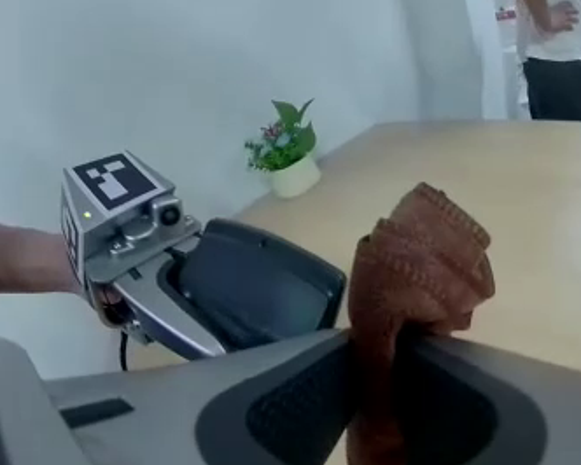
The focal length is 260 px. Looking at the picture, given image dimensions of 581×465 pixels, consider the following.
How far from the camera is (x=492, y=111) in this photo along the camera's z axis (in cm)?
100.6

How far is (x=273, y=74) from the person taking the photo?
2.188 ft

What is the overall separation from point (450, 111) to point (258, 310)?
138.0 centimetres

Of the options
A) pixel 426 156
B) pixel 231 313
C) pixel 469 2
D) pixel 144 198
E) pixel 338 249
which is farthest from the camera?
pixel 469 2

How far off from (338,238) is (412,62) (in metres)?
1.018

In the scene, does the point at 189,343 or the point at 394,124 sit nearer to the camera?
the point at 189,343

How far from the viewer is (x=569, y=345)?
150 millimetres

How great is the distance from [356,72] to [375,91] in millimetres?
122

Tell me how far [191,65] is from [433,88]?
1112 millimetres

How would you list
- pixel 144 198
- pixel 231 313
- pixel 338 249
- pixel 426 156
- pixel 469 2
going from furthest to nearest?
pixel 469 2 → pixel 426 156 → pixel 338 249 → pixel 144 198 → pixel 231 313

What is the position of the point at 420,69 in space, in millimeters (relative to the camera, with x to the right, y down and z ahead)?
(578, -783, 992)

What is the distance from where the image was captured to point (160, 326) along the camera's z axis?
0.572 ft

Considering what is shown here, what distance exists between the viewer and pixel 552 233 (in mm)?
234

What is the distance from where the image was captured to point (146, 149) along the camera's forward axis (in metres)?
0.574

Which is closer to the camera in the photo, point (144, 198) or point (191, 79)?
point (144, 198)

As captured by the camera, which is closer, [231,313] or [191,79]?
[231,313]

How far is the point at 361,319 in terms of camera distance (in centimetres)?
9.8

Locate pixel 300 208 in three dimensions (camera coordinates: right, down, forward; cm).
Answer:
(2.0, -5.2, 60.0)

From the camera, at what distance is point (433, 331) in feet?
0.297

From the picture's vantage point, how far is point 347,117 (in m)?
0.835

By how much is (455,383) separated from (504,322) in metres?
0.227

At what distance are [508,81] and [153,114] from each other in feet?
6.336

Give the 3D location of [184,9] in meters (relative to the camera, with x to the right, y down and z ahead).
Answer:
(-0.289, -0.494, 0.508)
